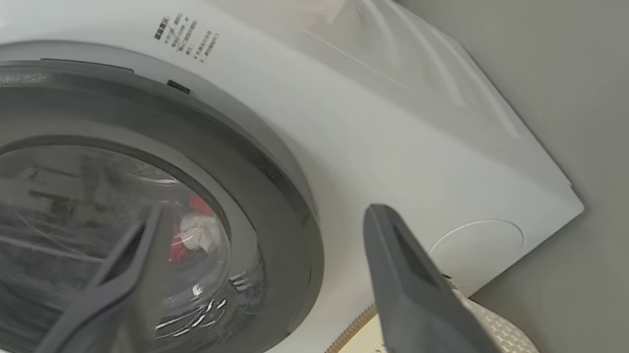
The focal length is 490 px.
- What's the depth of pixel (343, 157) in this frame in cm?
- 46.0 cm.
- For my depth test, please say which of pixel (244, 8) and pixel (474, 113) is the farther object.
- Pixel (474, 113).
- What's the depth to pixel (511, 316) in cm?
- 60.5 cm.
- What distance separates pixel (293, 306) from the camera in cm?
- 53.4 cm.
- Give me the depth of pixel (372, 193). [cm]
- 49.4 cm.
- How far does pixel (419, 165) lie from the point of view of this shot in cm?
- 47.6 cm.
